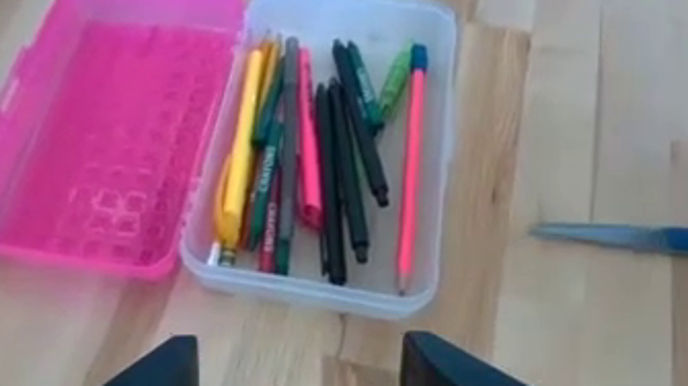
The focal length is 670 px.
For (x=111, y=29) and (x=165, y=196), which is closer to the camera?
(x=165, y=196)

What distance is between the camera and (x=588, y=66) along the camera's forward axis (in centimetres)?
47.1

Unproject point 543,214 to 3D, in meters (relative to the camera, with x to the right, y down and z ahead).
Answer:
(0.112, 0.014, 0.404)

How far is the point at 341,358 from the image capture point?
0.347 meters

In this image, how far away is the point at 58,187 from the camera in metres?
0.390

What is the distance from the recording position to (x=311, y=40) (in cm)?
46.6

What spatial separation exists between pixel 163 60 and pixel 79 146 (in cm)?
8.8

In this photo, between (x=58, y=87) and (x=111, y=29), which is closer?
(x=58, y=87)

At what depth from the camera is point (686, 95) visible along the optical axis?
1.510 ft

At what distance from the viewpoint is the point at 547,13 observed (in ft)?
1.631

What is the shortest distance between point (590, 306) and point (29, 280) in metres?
0.311

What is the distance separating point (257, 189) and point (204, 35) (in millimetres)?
147

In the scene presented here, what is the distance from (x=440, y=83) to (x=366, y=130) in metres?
0.074

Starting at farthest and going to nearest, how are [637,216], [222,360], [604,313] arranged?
1. [637,216]
2. [604,313]
3. [222,360]

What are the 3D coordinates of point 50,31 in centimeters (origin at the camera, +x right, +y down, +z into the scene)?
(-19.9, -10.9, 43.5)

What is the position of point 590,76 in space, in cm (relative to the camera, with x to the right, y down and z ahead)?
(15.6, -7.3, 46.5)

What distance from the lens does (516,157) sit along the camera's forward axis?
42.6 cm

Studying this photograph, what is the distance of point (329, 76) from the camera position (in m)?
0.448

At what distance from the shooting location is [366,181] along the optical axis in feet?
1.328

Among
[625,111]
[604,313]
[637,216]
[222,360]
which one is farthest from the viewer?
[625,111]

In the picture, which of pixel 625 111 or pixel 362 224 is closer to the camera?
pixel 362 224

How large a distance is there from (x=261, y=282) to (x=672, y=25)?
1.128 feet

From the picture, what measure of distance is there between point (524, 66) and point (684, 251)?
15.4 centimetres
